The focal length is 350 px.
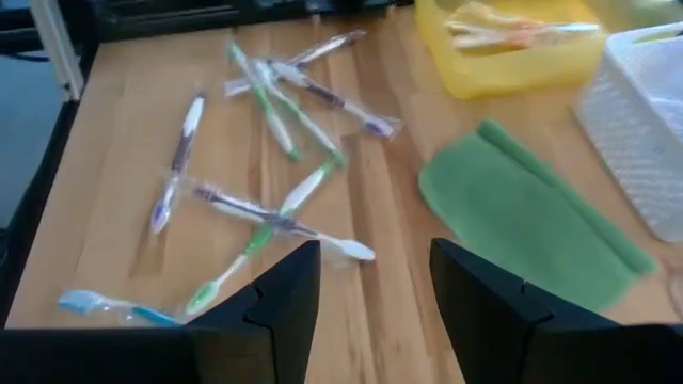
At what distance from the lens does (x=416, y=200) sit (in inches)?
13.44

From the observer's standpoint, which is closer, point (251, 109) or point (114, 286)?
point (114, 286)

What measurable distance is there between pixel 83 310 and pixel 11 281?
0.277 feet

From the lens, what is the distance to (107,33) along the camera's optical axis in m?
0.47

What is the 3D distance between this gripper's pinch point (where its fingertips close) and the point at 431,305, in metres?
0.21

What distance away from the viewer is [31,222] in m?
0.34

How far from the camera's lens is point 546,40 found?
0.43 meters

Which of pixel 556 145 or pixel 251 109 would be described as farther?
pixel 251 109

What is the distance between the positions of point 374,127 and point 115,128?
30.0 centimetres

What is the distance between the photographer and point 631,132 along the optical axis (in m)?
0.31

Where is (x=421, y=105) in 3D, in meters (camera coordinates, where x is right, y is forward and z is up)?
(0.084, 0.400, 0.100)

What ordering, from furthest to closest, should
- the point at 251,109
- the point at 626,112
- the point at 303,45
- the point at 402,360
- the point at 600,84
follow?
the point at 303,45 → the point at 251,109 → the point at 600,84 → the point at 626,112 → the point at 402,360

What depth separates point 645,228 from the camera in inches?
12.45

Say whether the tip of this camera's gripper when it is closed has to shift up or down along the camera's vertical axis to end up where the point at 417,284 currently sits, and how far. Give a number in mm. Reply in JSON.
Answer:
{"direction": "down", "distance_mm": 62}

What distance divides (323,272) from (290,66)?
256mm

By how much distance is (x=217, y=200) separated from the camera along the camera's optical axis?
0.35 m

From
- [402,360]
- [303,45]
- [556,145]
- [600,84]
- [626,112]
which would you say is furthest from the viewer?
[303,45]

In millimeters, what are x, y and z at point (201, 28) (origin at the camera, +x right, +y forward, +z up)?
(-205, 478, 227)

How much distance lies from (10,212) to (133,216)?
0.13 metres

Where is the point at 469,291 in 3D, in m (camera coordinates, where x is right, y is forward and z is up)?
(0.027, 0.079, -0.023)

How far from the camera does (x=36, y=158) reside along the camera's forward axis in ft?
1.26

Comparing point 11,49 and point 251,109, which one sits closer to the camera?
point 251,109

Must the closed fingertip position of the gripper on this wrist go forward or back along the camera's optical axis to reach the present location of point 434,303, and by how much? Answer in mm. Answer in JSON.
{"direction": "forward", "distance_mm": 183}

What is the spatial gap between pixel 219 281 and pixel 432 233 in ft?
0.65

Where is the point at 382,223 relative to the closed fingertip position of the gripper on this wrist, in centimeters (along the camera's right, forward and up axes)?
(2.2, 22.2, -1.2)

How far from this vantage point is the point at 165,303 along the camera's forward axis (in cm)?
30.0

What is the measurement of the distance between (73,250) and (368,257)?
28.3 cm
